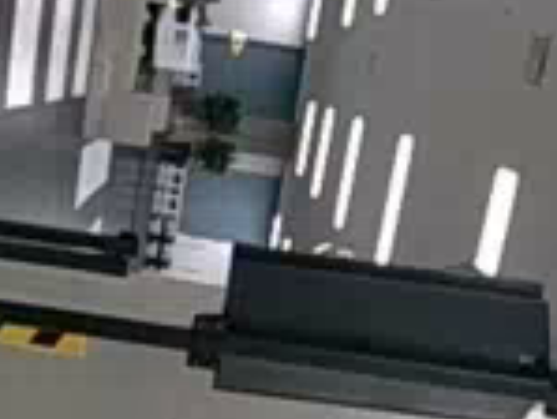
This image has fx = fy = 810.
<question>Work out how far the point at (110,331) is from the camera's viewpoint.</question>
<answer>about 1.64m</answer>
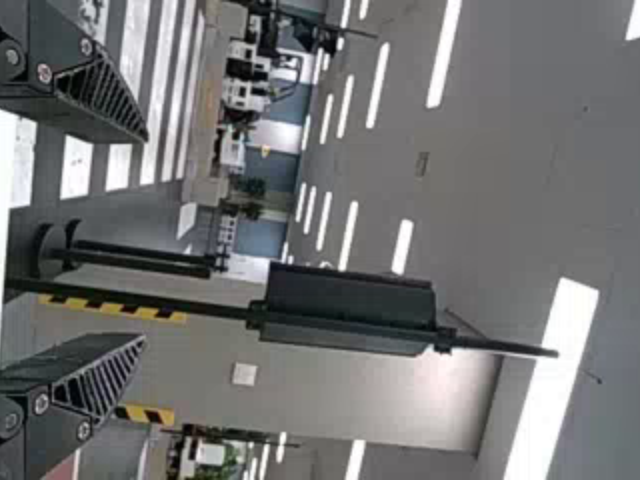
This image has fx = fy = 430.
<question>Work out how far the point at (339,385) is from the camera's viewpoint.</question>
<answer>about 2.49m</answer>
